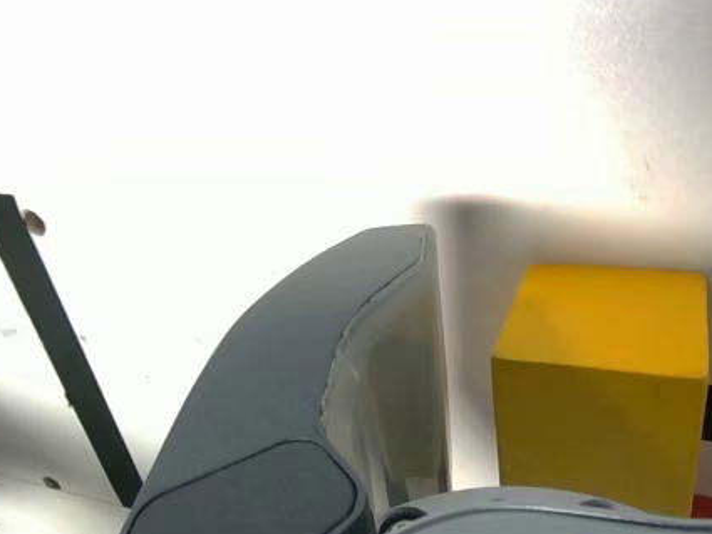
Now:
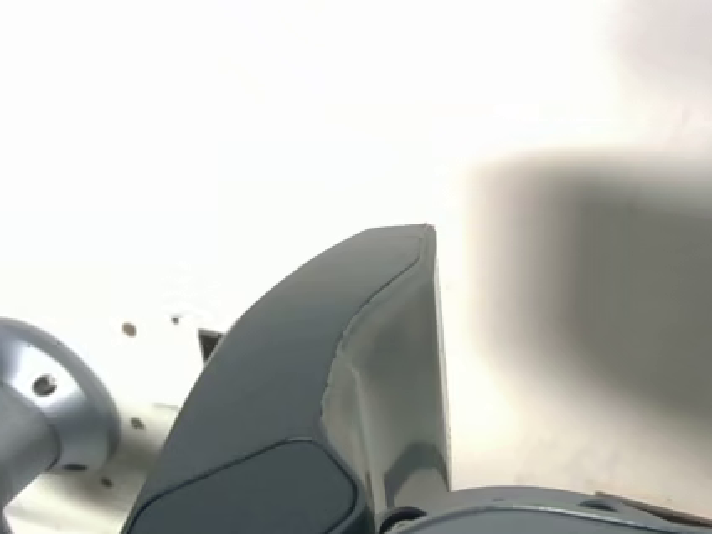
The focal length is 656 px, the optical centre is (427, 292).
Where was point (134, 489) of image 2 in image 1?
[0, 458]
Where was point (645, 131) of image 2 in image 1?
out of view
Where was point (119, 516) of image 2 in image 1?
out of view
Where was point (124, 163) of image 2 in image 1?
out of view
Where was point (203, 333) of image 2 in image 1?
out of view
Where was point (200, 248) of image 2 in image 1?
out of view
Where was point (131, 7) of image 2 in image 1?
out of view
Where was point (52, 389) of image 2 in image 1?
out of view
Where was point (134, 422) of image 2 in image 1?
out of view
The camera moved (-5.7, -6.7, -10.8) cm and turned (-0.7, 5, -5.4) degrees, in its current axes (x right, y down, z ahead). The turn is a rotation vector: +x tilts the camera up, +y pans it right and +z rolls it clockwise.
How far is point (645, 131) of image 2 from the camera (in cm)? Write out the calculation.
In image 1: out of view, so can't triangulate
Depth by eye ≈ 20.4 cm
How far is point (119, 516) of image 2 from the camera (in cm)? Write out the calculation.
In image 1: out of view, so can't triangulate
Depth by eye ≈ 41.5 cm
